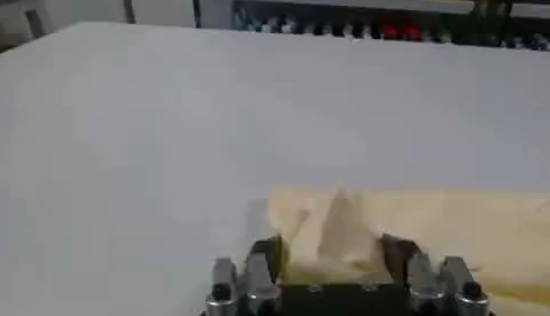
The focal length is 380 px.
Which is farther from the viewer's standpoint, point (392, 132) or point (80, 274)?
point (392, 132)

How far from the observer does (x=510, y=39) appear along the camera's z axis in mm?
1341

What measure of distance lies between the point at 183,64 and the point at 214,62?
39 mm

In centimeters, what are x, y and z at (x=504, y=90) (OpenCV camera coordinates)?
(27.7, -8.2, 43.1)

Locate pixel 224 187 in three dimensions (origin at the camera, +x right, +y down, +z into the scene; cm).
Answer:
(-3.6, 2.2, 28.3)

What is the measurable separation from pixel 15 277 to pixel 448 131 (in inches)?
13.56

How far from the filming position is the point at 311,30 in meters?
1.42

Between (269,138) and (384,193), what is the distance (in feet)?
0.40

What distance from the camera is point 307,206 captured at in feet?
0.80

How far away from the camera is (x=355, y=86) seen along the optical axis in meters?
0.43

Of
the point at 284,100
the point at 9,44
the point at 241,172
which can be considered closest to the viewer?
the point at 241,172

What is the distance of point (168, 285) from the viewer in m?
0.21

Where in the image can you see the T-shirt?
[340,223]

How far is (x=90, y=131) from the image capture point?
35.1 cm

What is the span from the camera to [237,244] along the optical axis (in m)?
0.24

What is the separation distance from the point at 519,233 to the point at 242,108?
268 millimetres

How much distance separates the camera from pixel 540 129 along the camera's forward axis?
1.161ft

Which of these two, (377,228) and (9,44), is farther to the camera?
(9,44)
